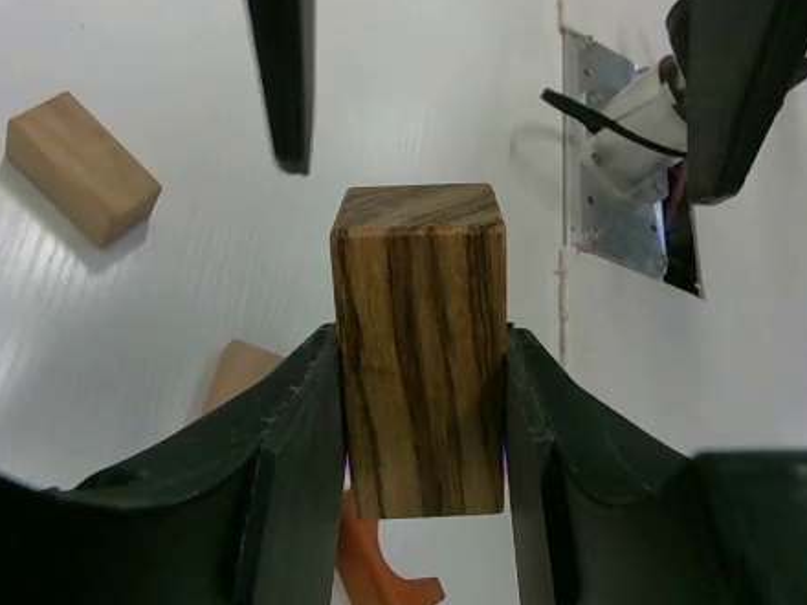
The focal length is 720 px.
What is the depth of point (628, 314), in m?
0.48
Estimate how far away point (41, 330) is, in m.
0.30
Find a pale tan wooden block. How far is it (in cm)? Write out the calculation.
Position in the image: (57, 143)
Opposite edges: (49, 198), (111, 136)
Apparent size = sqrt((111 - 49)**2 + (198 - 136)**2) = 88 px
Actual size ~ 3.8 cm
Depth = focal length * actual size / apparent size = 720 * 3.8 / 88 = 31.1 cm
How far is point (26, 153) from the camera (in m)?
0.30
